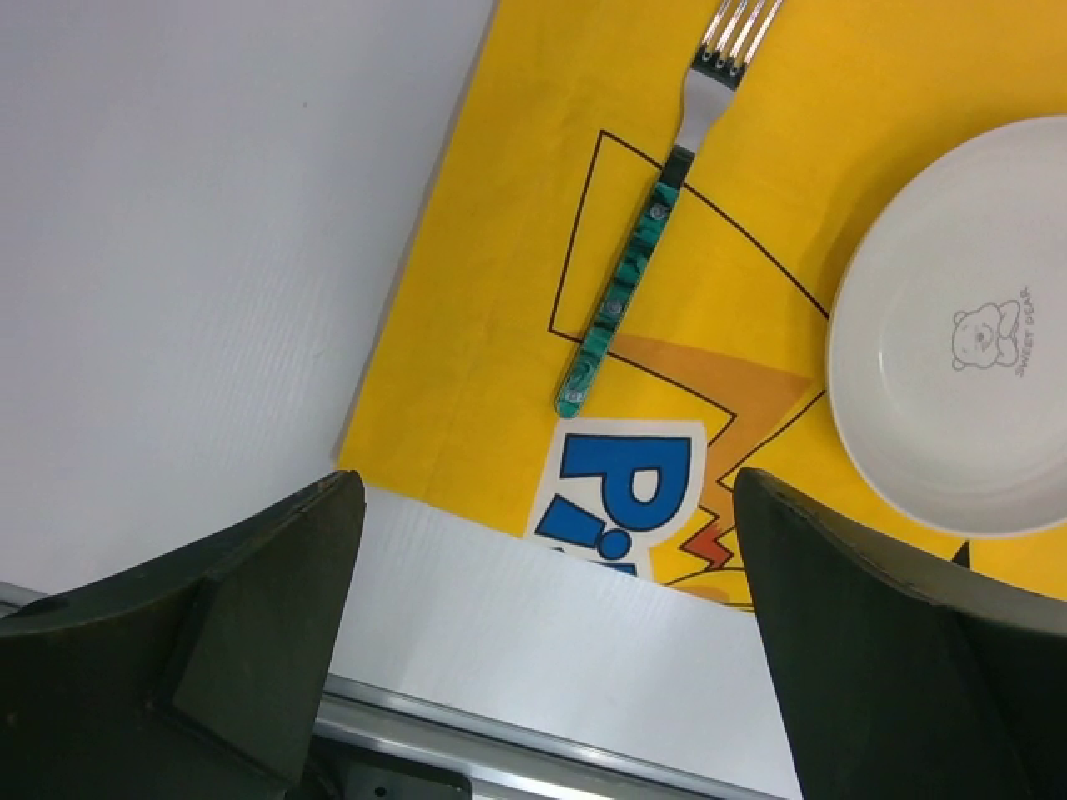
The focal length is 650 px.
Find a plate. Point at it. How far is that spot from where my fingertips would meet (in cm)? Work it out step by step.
Where the fingertips would meet: pixel (546, 485), depth ~ 14.9 cm
Plate: pixel (946, 359), depth ~ 32.4 cm
Forward = object depth - fingertip depth = 32.4 - 14.9 = 17.5 cm
Right of the fingertips ~ 20.2 cm
Down from the fingertips ~ -4.0 cm
Total distance = sqrt(forward**2 + right**2 + down**2) = sqrt(17.5**2 + 20.2**2 + (-4.0)**2) = 27.0 cm
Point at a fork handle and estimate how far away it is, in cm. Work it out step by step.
Position in the image: (661, 200)
Opposite edges: (562, 416), (685, 148)
Apparent size = sqrt((685 - 562)**2 + (416 - 148)**2) = 295 px
Physical size ~ 13.3 cm
Distance from the camera = focal length * physical size / apparent size = 650 * 13.3 / 295 = 29.3 cm
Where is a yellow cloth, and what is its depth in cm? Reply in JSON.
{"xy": [857, 92], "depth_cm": 29.3}
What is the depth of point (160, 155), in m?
0.28
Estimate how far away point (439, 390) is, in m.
0.31
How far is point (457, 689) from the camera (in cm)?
35.0
